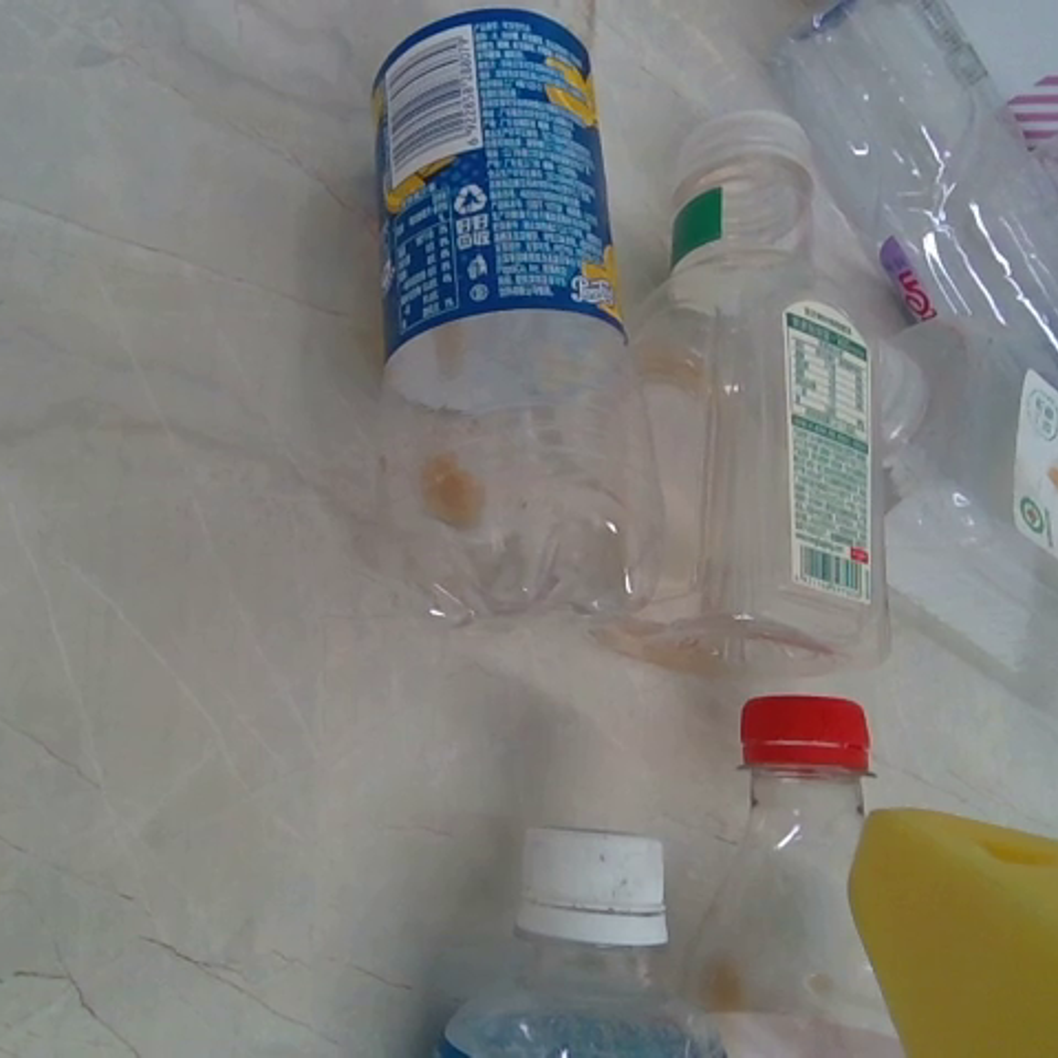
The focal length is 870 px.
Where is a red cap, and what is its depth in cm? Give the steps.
Pixel: (787, 728)
Edges: (741, 729), (866, 734)
Size in pixels = √((866 − 741)² + (734 − 729)²) = 125 px
Actual size ≈ 2.9 cm
Depth = focal length × actual size / size in pixels = 870 × 2.9 / 125 = 20.2 cm
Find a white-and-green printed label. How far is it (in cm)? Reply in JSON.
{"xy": [827, 353], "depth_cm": 21.8}
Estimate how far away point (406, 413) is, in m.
0.198
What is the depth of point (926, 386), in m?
0.252
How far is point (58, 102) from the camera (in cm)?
20.9
